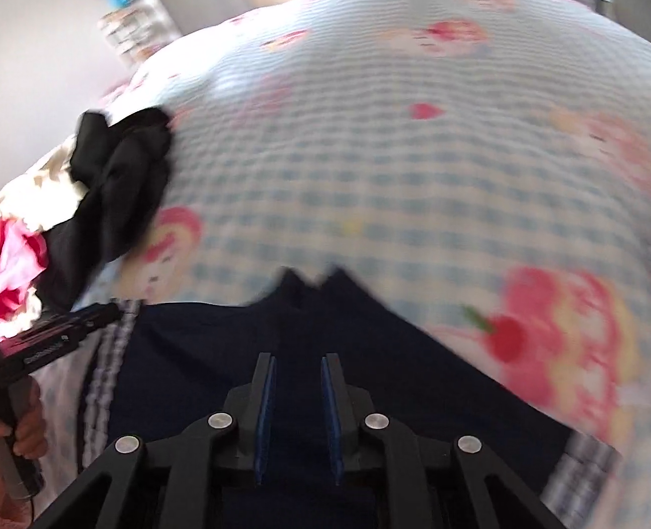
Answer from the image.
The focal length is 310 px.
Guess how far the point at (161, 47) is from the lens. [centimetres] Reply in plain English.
The point at (161, 47) sits about 186.5 cm away.
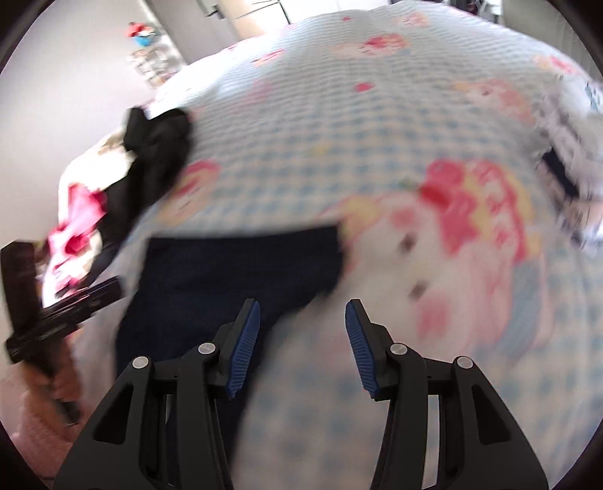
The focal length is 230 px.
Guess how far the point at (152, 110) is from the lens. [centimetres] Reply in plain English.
The point at (152, 110) sits about 86.6 cm away.
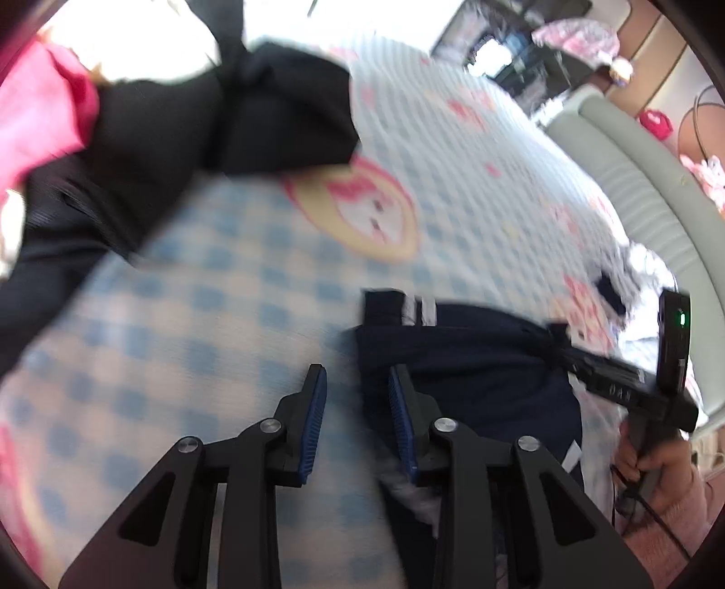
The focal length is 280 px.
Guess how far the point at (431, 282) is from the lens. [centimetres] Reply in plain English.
The point at (431, 282) sits about 17.9 cm away.
